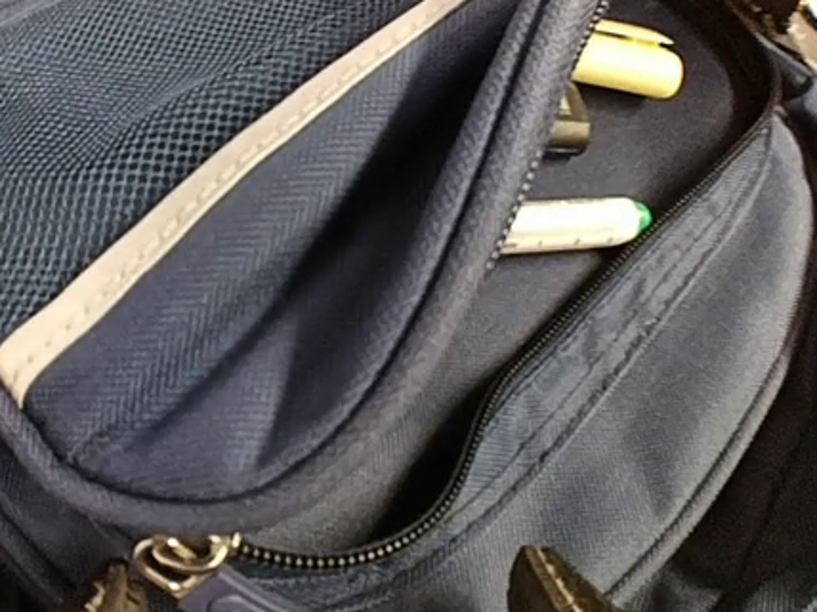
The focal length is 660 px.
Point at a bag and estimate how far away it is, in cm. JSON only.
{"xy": [136, 225], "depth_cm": 10.1}
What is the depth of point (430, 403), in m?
0.128
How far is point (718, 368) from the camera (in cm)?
12.8
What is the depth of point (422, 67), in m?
0.095
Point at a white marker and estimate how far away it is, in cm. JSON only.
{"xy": [556, 225], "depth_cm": 14.1}
